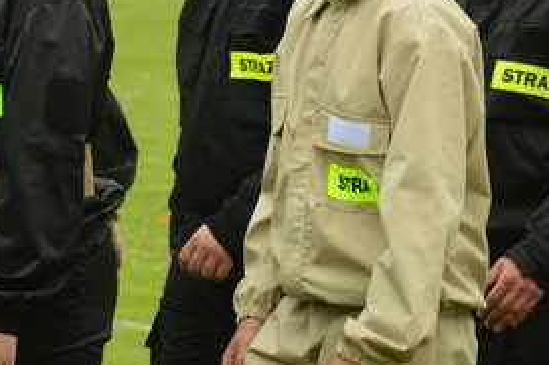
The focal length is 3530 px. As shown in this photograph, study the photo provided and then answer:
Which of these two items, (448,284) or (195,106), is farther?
(195,106)

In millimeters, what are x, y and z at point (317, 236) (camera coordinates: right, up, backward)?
(98, -123, -8129)

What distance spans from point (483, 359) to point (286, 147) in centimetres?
202

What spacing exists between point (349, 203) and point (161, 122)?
76.6 feet

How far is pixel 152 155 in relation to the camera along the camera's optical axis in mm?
28090

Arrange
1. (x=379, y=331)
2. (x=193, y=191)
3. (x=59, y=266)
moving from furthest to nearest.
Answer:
(x=193, y=191) → (x=59, y=266) → (x=379, y=331)

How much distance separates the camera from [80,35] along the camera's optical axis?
30.1 ft

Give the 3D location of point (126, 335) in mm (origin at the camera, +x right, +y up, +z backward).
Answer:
(-707, -731, -16890)

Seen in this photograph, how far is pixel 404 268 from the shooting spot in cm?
762

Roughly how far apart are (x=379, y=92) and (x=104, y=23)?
162 cm

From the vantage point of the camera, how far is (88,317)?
379 inches

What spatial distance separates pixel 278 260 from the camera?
27.4 ft

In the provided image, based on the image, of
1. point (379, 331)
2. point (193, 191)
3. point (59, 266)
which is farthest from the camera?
point (193, 191)

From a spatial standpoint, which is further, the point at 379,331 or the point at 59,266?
the point at 59,266

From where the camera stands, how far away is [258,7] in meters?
10.6

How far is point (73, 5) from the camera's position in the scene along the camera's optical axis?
363 inches

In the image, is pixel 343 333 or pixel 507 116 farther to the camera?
pixel 507 116

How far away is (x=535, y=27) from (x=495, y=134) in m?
0.34

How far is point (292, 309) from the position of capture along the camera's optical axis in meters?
8.33

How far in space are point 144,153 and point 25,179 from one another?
19.4 meters

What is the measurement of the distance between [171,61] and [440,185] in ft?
112

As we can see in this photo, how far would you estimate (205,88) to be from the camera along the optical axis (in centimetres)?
1074

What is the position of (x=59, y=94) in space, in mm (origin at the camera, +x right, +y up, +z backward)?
(-550, 225, -9030)
